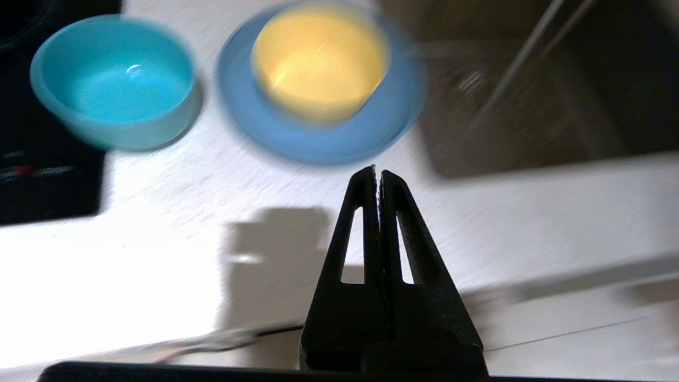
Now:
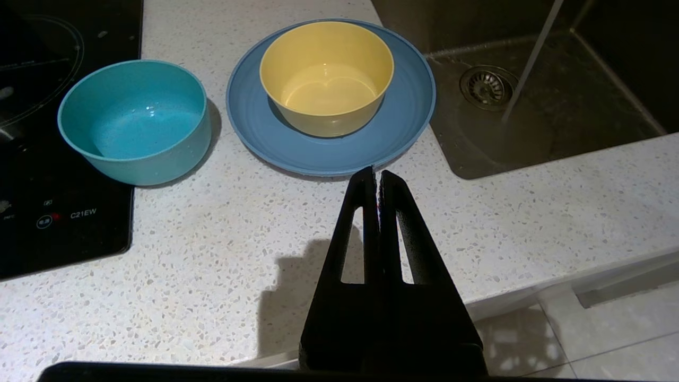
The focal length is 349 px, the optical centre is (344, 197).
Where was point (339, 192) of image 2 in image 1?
[321, 179]
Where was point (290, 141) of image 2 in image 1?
[277, 122]
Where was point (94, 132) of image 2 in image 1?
[69, 85]
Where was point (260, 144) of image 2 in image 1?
[247, 121]
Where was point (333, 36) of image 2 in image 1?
[330, 22]
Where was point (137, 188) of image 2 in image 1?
[112, 151]
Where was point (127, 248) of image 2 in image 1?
[97, 212]
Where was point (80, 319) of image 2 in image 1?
[43, 281]
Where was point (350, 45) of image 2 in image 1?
[347, 34]
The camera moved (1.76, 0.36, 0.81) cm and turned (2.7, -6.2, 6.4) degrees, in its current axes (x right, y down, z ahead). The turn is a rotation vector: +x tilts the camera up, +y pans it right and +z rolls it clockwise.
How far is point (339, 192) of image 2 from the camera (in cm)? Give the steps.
In image 1: (321, 179)
Lens distortion: small
Without the rotation = (321, 179) rotated by (-2.7, 6.2, -6.4) degrees = (358, 196)
Disparity in x = 358 - 339 = 19 px
Pixels from centre = 358 - 344 = 14 px
Depth = (focal length · move right - pixels from centre · move ahead) / disparity = (349 · 1.76 - 14 · 0.81) / 19 = (614.24 - 11.34) / 19 = 602.9 / 19 = 31.7 cm
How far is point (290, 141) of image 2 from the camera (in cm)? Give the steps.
In image 1: (277, 122)
Lens distortion: small
Without the rotation = (277, 122) rotated by (-2.7, 6.2, -6.4) degrees = (309, 146)
Disparity in x = 309 - 290 = 19 px
Pixels from centre = 309 - 344 = -35 px
Depth = (focal length · move right - pixels from centre · move ahead) / disparity = (349 · 1.76 - (-35) · 0.81) / 19 = (614.24 - (-28.35)) / 19 = 642.59 / 19 = 33.8 cm
